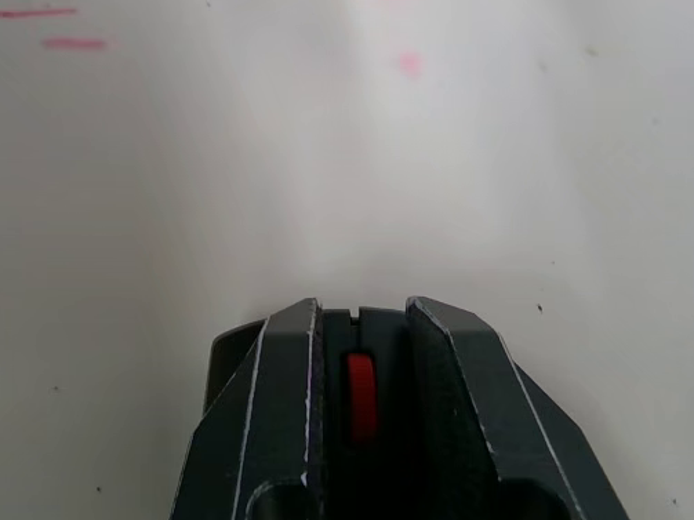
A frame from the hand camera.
camera-to-point x=377, y=399 distance	9 centimeters.
greater camera distance (point x=547, y=429, point x=140, y=359)	Point x=140, y=359.
camera depth of point x=465, y=97	14 centimeters.
point x=465, y=97 to point x=377, y=399 straight line	8 centimeters.
direct distance point x=547, y=429–point x=80, y=68	13 centimeters.
point x=80, y=68 distance from viewpoint	13 centimeters.
distance camera to point x=146, y=42	13 centimeters.
